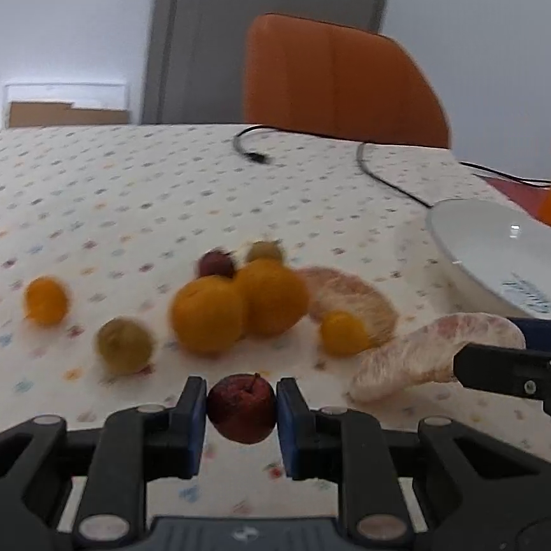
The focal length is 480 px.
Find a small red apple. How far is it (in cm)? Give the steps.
Pixel: (241, 407)
Endpoints: (240, 374), (242, 444)
Size in the image = √((242 − 240)² + (444 − 374)²) = 70 px
True size ≈ 2.2 cm
Distance from the camera = focal length × true size / size in the image = 480 × 2.2 / 70 = 15.1 cm
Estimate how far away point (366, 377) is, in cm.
21.6
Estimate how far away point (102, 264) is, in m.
0.293
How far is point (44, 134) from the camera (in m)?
0.479
